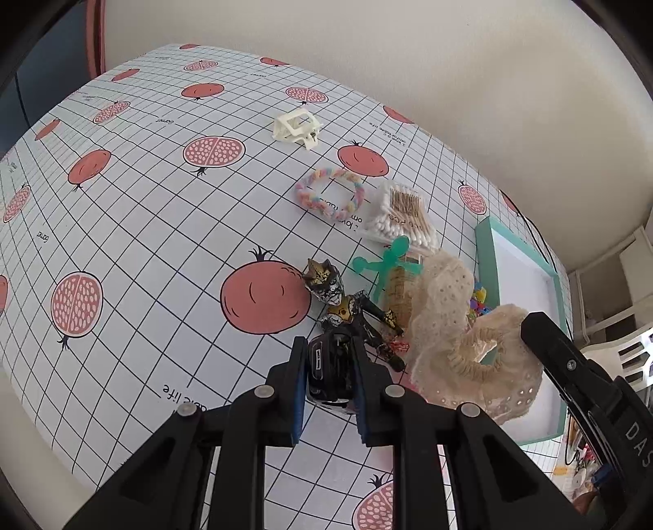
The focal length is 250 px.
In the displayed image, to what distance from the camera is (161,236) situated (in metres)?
0.18

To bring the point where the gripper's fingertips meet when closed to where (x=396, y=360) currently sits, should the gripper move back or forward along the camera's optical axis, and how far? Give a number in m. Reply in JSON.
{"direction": "forward", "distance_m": 0.057}

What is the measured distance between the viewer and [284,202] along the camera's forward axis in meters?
0.23

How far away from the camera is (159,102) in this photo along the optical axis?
0.25m

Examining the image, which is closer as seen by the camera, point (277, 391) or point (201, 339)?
point (277, 391)

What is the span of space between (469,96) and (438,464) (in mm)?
573

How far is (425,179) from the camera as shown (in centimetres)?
31.8

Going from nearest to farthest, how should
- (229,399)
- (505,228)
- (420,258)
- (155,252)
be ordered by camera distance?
(229,399)
(155,252)
(420,258)
(505,228)

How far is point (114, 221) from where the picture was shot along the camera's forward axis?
17.1cm

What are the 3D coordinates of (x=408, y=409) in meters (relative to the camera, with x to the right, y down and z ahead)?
(0.026, 0.040, 0.068)

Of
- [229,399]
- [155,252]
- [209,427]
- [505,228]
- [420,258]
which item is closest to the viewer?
[209,427]

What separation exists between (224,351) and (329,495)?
5.51 inches

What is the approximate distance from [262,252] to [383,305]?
0.373 ft

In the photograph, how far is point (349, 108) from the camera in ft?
1.14

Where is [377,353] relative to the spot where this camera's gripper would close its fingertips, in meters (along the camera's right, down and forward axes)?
(0.041, 0.023, 0.059)

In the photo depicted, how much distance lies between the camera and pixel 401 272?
0.21 meters

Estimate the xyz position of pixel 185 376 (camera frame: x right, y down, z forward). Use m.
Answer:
(-0.099, 0.068, 0.150)

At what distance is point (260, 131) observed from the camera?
265 millimetres

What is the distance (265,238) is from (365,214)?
0.360 feet

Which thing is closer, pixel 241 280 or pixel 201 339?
pixel 201 339

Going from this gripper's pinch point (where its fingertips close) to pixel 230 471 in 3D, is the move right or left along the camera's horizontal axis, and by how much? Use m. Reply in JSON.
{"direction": "left", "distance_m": 0.023}

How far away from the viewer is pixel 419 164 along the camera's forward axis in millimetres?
331

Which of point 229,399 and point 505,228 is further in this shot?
point 505,228

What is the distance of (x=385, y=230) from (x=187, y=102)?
33.8 cm

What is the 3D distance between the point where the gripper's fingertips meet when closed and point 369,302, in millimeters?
65

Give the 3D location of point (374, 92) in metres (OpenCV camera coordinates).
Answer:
(0.107, -0.414, 0.429)

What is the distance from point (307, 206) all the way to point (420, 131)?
12.95 inches
